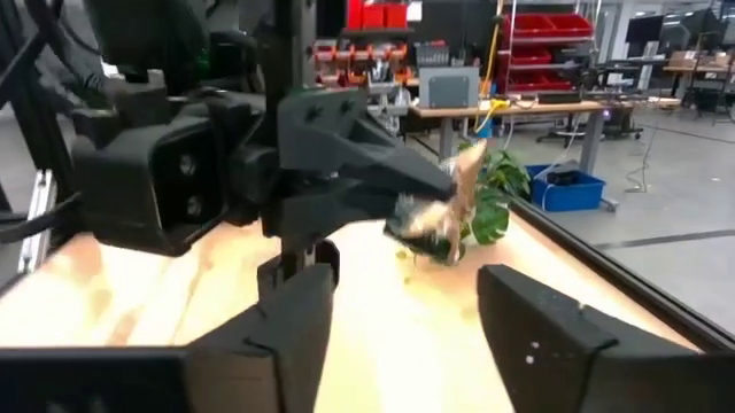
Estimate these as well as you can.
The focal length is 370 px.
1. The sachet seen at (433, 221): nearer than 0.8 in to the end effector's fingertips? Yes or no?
no
